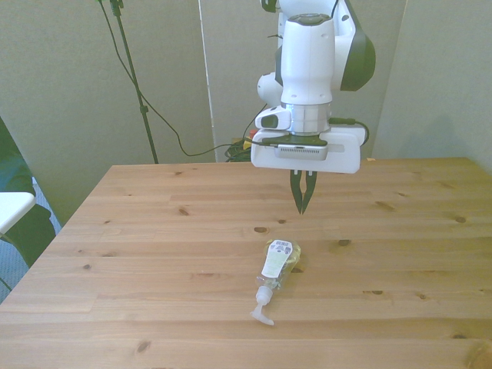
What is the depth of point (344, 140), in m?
0.515
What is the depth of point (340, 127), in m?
0.522
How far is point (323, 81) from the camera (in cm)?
47.5
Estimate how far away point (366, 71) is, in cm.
53.2
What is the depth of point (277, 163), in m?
0.566
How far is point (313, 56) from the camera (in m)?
0.454
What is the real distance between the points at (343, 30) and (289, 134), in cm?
24.1
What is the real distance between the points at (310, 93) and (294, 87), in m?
0.029
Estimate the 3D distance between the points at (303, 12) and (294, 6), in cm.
2.2
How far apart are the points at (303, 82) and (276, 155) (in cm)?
14.1
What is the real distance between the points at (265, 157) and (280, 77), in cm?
14.6
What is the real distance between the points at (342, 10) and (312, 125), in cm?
28.1
